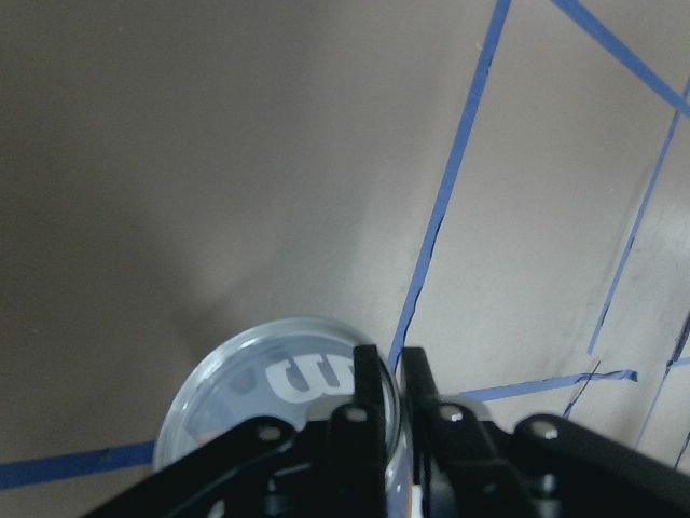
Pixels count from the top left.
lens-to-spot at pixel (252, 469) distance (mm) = 101
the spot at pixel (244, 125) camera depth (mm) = 182
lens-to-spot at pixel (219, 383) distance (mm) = 181
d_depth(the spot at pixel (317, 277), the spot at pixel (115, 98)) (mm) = 71
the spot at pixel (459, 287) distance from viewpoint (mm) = 291
